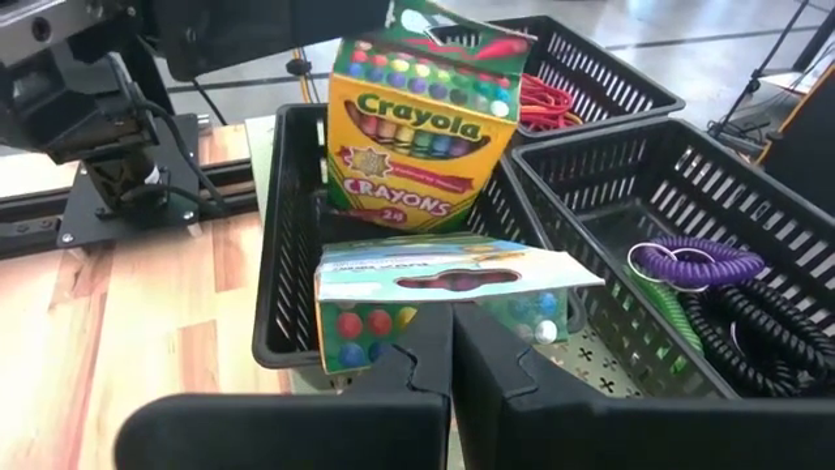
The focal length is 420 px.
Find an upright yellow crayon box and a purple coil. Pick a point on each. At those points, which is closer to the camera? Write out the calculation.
Upright yellow crayon box: at (418, 131), depth ≈ 17.0 cm
Purple coil: at (683, 266), depth ≈ 19.9 cm
Depths: 17.0 < 19.9
Answer: upright yellow crayon box
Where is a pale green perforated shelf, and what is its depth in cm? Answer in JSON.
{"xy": [594, 355], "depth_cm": 19.2}
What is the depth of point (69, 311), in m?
0.368
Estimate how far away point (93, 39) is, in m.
0.142
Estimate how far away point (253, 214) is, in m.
0.463
